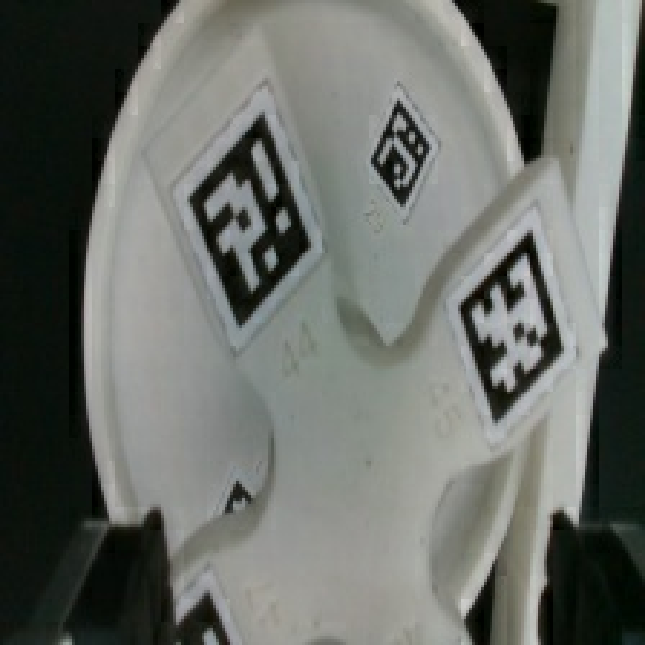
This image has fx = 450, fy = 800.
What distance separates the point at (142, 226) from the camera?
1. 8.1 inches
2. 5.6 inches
1
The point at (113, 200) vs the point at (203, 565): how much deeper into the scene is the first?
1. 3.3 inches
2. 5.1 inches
1
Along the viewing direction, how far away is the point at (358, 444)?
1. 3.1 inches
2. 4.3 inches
2
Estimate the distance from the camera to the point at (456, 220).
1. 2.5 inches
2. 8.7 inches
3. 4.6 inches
2
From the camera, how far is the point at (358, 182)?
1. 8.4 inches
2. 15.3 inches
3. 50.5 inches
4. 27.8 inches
1
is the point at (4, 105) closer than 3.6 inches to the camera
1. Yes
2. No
2
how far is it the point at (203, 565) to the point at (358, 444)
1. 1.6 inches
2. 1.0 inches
1
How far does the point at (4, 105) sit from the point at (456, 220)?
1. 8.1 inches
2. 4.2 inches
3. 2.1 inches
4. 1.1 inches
1
